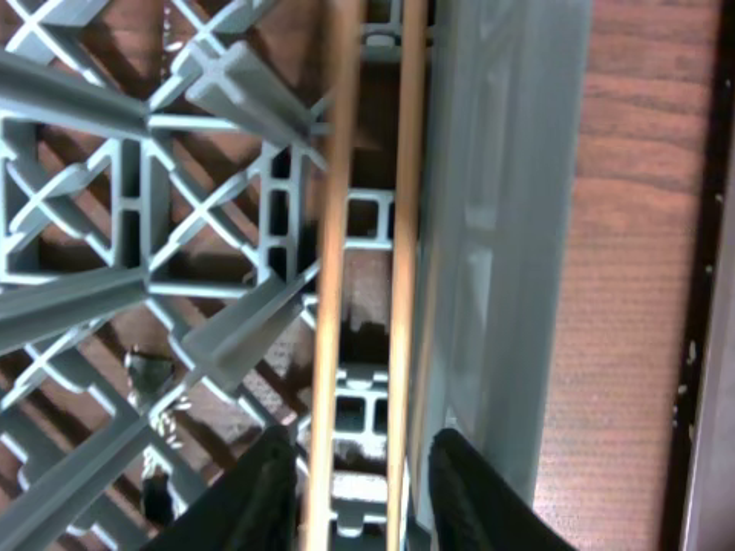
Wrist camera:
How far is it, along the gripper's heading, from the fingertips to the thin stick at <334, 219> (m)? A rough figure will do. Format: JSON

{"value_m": 0.08}

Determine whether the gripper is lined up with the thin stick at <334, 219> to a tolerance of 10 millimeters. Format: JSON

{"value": false}

